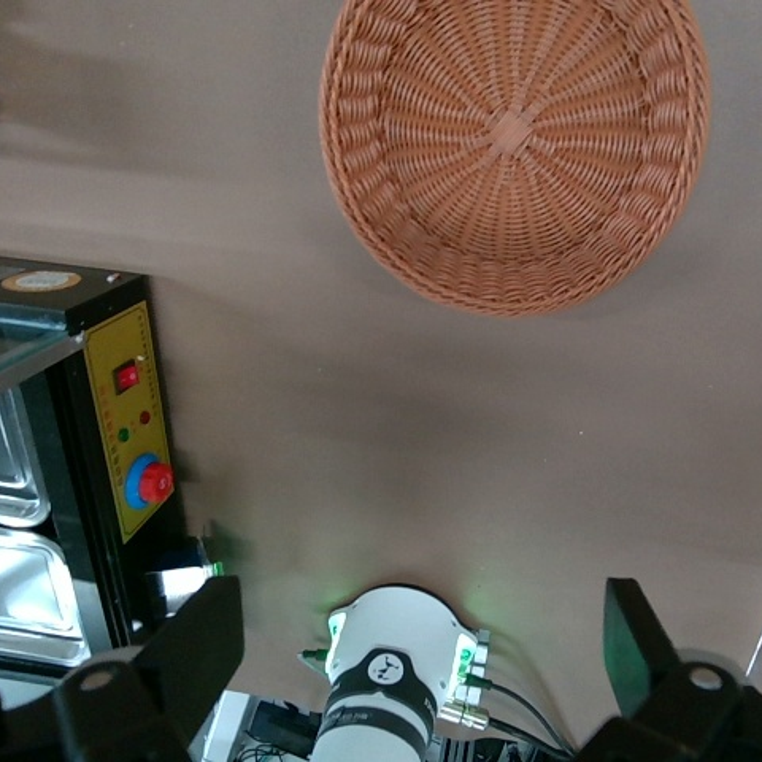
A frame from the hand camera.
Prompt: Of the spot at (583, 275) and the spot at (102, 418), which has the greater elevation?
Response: The spot at (102, 418)

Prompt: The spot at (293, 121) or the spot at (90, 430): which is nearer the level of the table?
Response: The spot at (293, 121)

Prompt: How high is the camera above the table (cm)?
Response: 55.5cm

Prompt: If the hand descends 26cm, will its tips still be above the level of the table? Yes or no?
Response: Yes

